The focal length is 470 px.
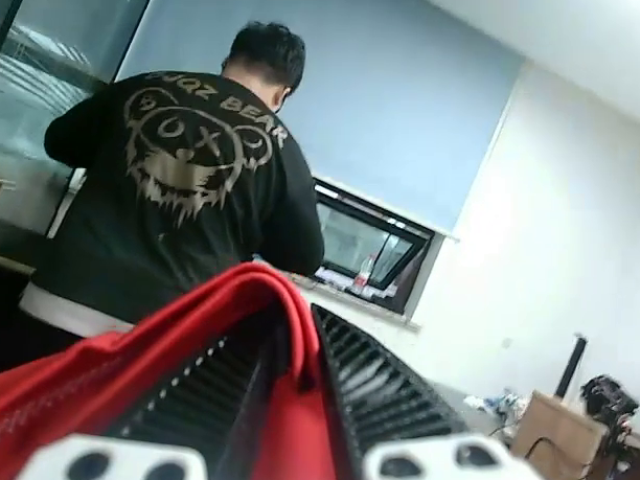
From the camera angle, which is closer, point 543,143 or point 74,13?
point 74,13

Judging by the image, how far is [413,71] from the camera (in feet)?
7.435

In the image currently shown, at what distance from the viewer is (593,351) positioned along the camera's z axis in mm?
2722

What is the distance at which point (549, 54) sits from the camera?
2404 mm

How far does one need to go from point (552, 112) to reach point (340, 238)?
1330 mm

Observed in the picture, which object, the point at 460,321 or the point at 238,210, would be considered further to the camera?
the point at 460,321

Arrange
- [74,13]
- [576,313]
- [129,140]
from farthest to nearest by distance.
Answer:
[576,313]
[74,13]
[129,140]

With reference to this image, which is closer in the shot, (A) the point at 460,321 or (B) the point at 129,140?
(B) the point at 129,140

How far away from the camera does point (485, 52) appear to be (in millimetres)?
2356

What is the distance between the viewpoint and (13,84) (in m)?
1.432

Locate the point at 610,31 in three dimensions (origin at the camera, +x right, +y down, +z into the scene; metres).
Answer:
(1.295, -0.930, 2.137)

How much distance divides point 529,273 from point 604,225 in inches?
20.97

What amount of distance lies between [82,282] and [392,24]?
1.924 metres

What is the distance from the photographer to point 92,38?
5.601 feet

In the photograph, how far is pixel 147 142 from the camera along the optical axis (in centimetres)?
85.5

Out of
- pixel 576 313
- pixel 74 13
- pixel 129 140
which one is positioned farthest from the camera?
pixel 576 313

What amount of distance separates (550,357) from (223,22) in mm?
2397

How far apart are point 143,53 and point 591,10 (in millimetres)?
1917

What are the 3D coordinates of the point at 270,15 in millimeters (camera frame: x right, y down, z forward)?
(-218, -986, 2081)

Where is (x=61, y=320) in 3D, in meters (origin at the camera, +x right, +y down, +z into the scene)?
(-0.435, 0.135, 0.795)

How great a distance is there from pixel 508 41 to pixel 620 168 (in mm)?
980

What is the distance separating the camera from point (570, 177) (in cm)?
260.3

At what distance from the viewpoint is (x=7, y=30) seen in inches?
53.06
